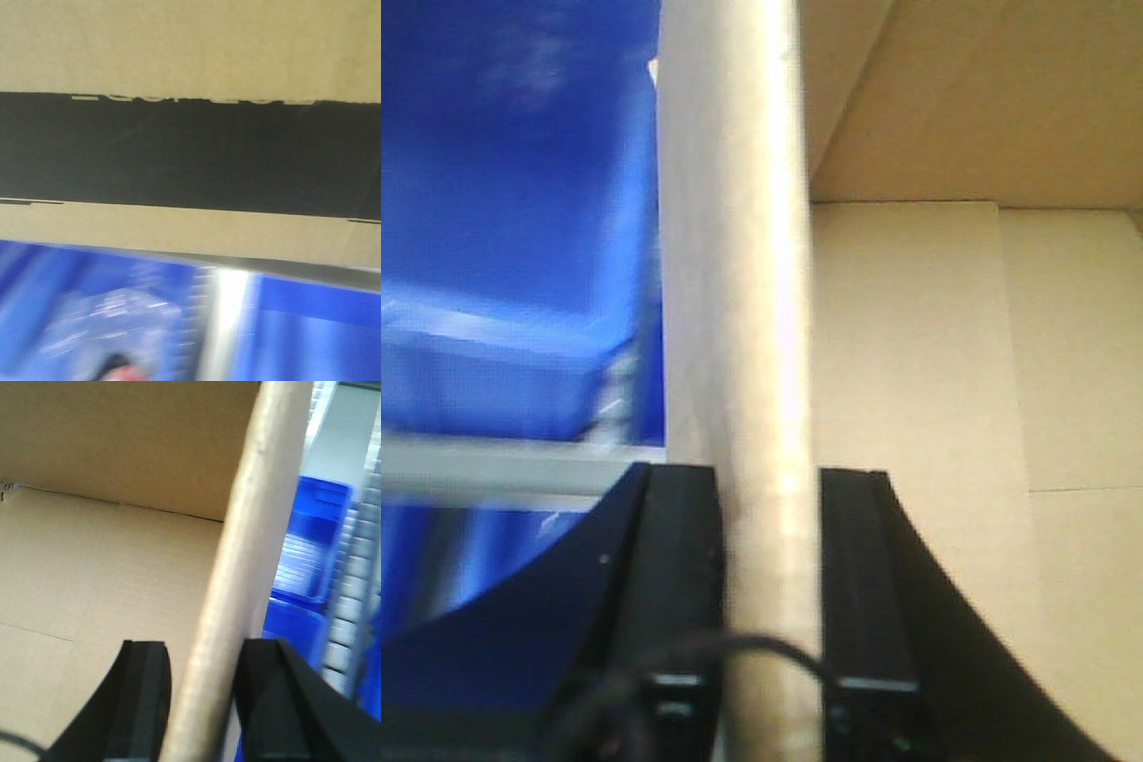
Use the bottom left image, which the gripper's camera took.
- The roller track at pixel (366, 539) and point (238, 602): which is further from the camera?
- The roller track at pixel (366, 539)
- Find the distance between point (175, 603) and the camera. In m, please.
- 0.325 metres
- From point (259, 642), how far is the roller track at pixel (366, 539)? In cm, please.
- 55.5 centimetres
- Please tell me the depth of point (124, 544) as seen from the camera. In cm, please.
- 32.5 centimetres
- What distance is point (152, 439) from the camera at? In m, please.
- 0.225 metres
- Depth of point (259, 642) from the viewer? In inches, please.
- 4.3 inches
